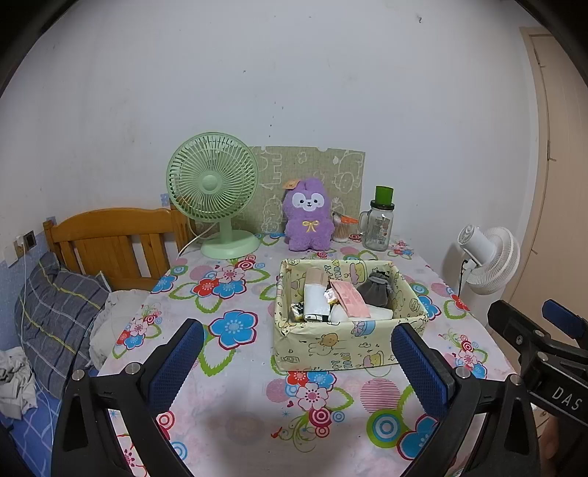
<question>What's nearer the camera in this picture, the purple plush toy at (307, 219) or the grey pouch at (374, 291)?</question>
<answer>grey pouch</answer>
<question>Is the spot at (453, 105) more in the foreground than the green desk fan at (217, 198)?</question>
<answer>no</answer>
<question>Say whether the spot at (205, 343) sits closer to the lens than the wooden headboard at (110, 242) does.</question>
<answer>yes</answer>
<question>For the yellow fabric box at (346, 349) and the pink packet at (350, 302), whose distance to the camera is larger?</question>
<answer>pink packet</answer>
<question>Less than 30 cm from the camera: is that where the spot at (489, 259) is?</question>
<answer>no</answer>
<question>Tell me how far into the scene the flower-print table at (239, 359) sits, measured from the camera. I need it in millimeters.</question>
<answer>301</answer>
